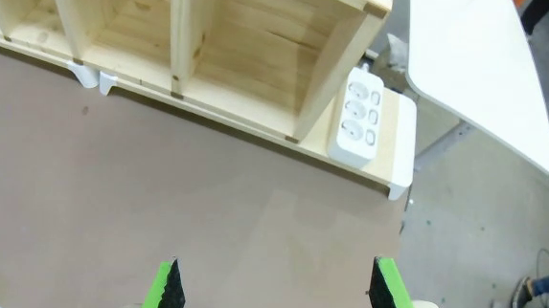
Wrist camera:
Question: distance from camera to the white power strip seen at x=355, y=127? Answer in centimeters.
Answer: 53.0 cm

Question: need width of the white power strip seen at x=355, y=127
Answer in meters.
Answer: 0.077 m

